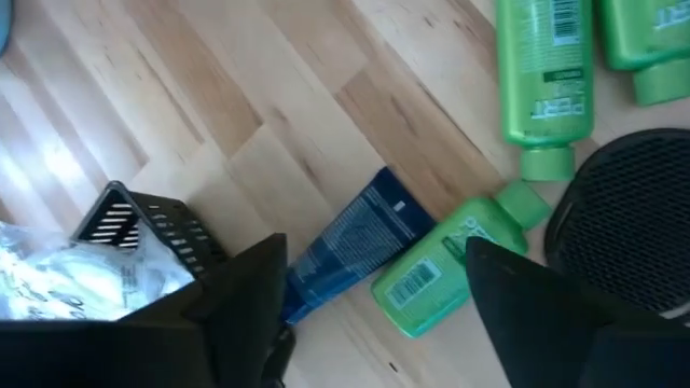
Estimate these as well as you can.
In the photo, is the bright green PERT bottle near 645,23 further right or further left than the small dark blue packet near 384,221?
Right
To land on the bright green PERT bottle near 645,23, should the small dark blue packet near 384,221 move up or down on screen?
Up
